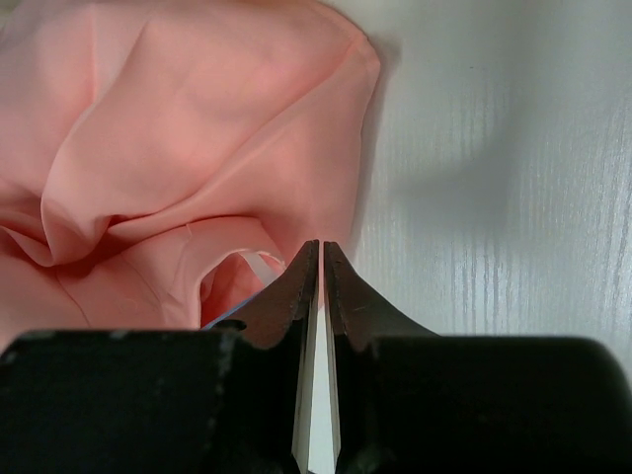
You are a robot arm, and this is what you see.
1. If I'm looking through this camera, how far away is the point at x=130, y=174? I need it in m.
0.197
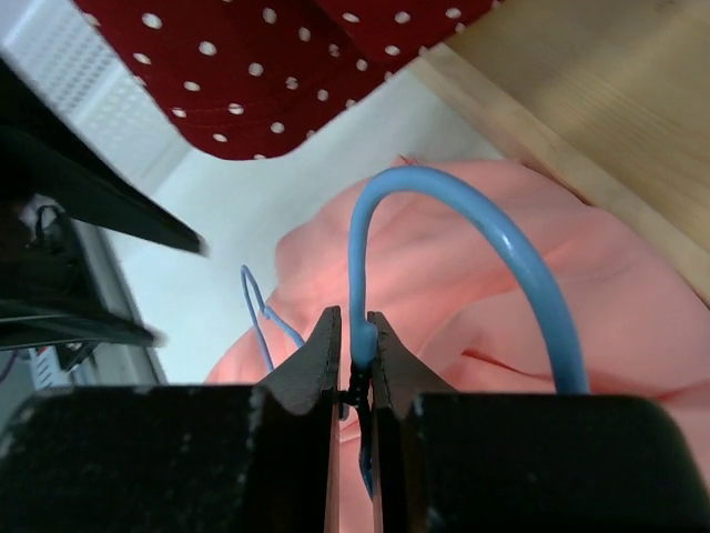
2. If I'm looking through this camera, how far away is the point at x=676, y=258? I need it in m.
0.216
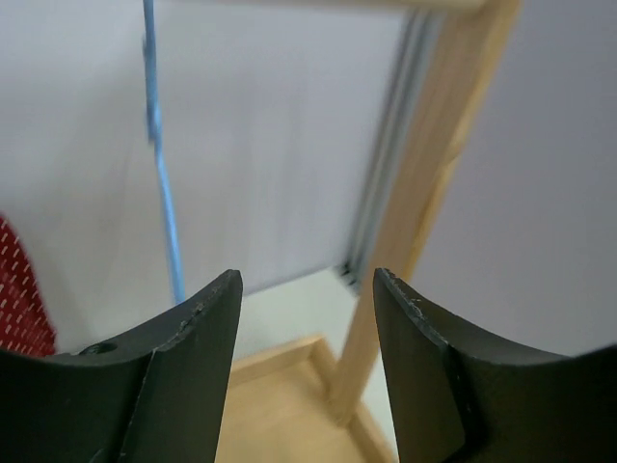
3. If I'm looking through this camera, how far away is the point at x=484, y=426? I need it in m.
0.061
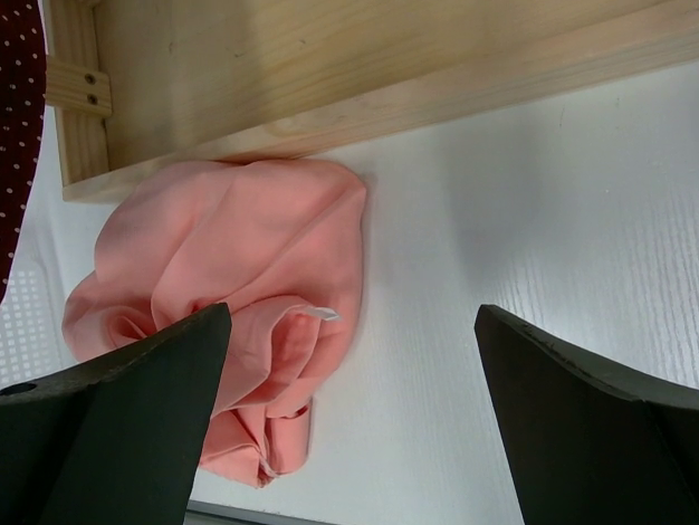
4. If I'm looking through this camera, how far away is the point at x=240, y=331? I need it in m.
0.341
